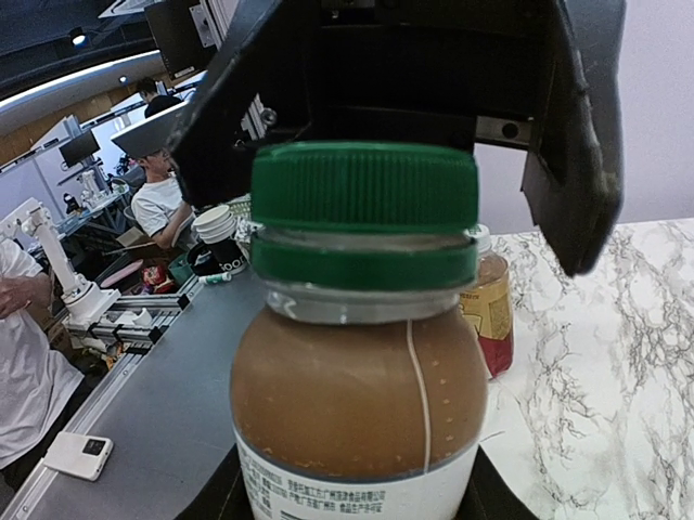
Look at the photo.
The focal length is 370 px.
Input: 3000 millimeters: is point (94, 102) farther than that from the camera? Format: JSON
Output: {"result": true}
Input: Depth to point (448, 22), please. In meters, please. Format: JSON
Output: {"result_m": 0.092}
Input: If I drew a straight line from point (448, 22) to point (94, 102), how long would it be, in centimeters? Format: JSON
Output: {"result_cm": 520.3}
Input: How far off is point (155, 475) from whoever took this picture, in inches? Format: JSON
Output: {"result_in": 16.1}
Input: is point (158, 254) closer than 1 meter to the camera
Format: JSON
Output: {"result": false}
